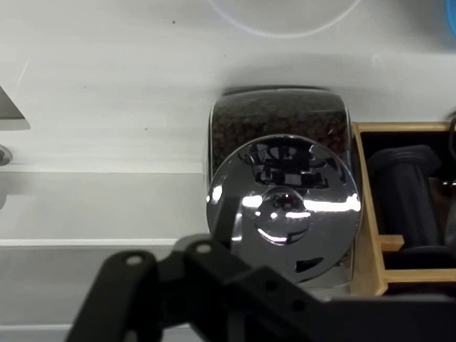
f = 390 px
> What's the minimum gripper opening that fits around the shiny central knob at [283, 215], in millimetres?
42 millimetres
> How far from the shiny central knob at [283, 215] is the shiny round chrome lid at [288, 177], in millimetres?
31 millimetres
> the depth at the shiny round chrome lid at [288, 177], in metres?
0.312 metres
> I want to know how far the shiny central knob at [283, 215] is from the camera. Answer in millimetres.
309 millimetres
